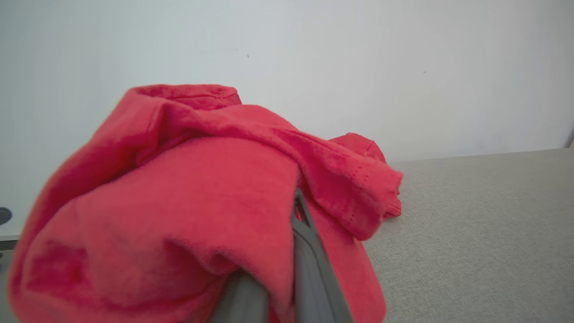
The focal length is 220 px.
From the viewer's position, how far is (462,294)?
21.7 cm

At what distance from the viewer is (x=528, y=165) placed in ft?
1.385

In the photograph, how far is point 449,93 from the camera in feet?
2.308

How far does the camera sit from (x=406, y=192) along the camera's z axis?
1.250ft

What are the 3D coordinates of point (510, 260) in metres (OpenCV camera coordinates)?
(0.260, 0.096, 0.238)

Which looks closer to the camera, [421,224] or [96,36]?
[421,224]

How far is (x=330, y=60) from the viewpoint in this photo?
62.0 centimetres

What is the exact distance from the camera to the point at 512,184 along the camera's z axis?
0.368 m

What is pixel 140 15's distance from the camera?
0.518 m

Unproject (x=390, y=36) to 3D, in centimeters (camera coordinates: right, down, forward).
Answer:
(29.7, -39.8, 60.7)

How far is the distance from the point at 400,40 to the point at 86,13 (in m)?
0.816

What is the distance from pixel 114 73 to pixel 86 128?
0.185 metres

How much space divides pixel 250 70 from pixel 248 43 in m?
0.065

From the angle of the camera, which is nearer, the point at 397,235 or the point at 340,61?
the point at 397,235

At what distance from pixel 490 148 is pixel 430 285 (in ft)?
2.968

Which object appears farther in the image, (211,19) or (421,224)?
(211,19)

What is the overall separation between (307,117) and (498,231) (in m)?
0.532

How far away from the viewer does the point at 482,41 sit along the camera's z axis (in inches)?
25.12

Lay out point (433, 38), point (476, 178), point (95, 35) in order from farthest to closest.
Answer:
point (433, 38), point (95, 35), point (476, 178)

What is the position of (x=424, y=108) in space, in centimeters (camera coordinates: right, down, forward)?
(46.5, -23.1, 71.9)

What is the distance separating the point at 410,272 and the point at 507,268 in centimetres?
10.6

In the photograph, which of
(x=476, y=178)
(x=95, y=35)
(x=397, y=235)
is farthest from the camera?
(x=95, y=35)

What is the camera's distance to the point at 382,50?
0.623 m
